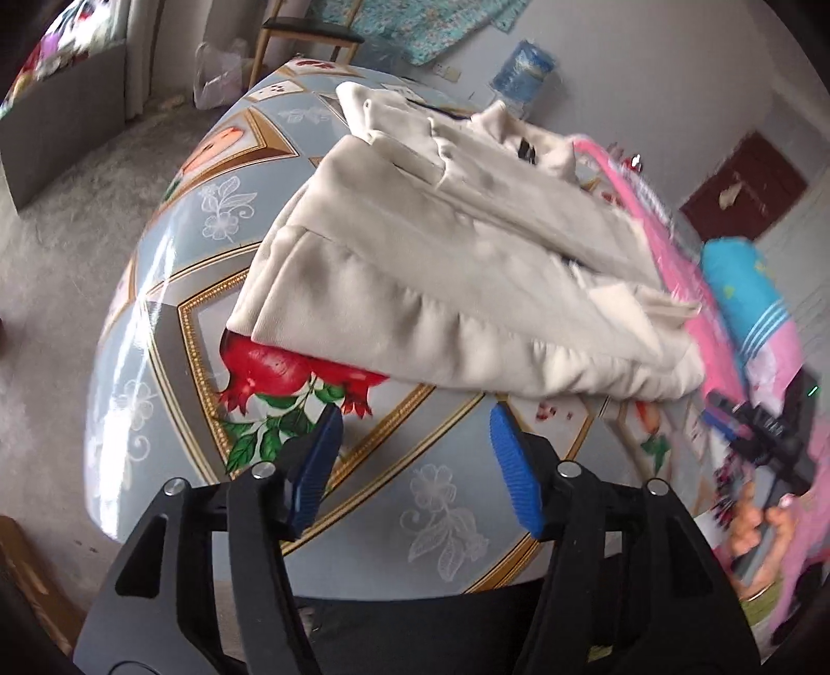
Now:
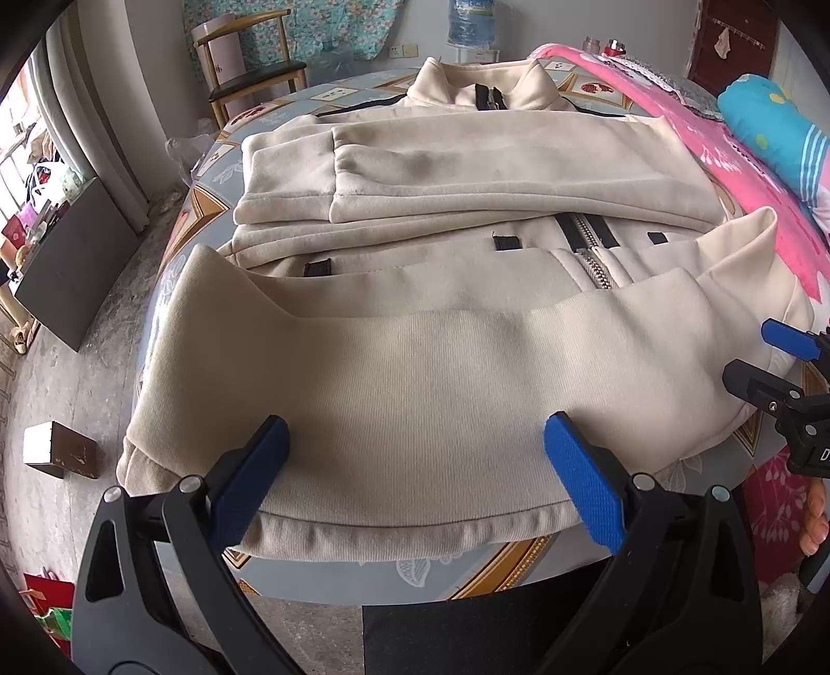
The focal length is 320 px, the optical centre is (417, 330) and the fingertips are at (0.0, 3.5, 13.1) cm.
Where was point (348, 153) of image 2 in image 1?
[449, 146]
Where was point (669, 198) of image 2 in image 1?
[630, 274]
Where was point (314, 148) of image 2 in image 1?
[417, 126]
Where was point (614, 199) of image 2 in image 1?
[599, 261]
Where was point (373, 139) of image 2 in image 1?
[456, 143]
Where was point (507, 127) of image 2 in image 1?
[538, 181]
